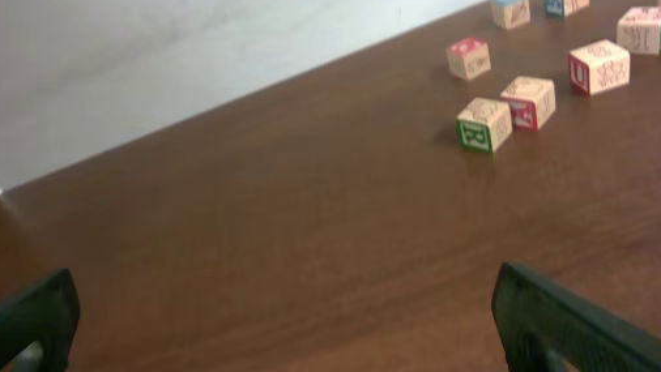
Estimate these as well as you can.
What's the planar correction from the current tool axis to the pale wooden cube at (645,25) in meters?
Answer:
You point straight at the pale wooden cube at (645,25) after moving 0.303 m to the right and 0.002 m up.
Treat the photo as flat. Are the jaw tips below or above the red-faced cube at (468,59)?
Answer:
In the photo, the jaw tips are below the red-faced cube at (468,59).
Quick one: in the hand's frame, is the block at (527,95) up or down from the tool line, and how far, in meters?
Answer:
For the arm to point straight at the block at (527,95), its up/down shift in the gripper's own frame is 0.046 m down.
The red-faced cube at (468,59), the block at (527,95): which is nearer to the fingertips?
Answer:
Measured against the red-faced cube at (468,59) and the block at (527,95), the gripper tips sit closer to the block.
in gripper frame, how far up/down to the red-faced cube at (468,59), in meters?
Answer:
For the arm to point straight at the red-faced cube at (468,59), its up/down shift in the gripper's own frame is 0.045 m down.
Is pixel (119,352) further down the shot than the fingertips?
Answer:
Yes.
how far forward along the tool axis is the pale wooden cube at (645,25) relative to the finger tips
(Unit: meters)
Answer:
The forward offset of the pale wooden cube at (645,25) from the gripper's fingertips along the gripper's axis is 0.291 m.
